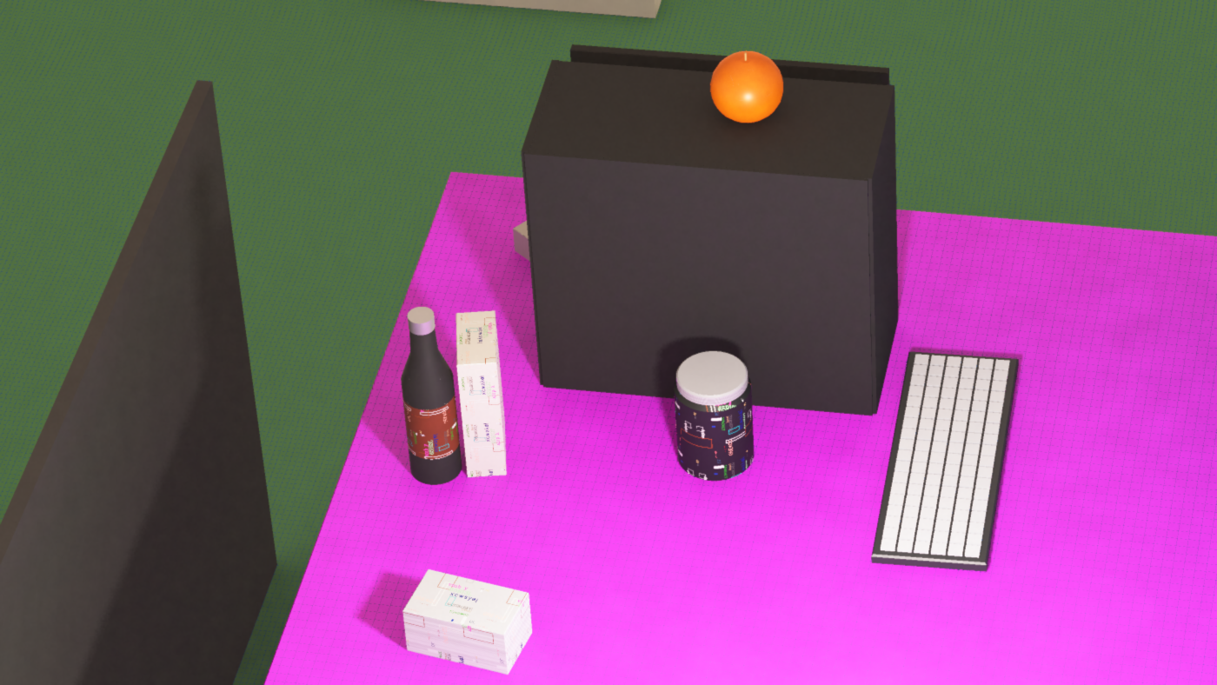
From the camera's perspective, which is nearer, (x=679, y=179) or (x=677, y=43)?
(x=679, y=179)

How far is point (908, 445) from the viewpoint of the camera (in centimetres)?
537.5

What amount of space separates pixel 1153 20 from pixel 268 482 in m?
1.651

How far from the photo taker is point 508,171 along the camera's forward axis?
7011mm

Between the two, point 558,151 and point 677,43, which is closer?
point 558,151

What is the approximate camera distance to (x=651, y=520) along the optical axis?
5.325m

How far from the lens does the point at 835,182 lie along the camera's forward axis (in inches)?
205.87

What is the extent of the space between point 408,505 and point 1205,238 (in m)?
1.047

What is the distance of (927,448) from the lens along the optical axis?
536.9cm

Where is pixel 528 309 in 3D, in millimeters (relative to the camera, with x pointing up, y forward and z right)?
(40, 5626, -96)

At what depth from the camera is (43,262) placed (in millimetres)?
6903

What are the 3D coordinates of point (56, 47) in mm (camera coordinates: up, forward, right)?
(463, 7314, -865)

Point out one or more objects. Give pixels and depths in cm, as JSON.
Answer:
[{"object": "jar", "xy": [714, 416], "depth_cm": 530.0}, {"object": "bottle", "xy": [429, 405], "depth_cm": 531.3}]

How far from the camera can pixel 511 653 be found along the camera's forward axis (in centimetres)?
514.1

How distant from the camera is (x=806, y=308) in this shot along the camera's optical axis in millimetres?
5356

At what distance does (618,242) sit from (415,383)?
0.285 m

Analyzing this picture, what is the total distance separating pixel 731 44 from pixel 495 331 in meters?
1.974
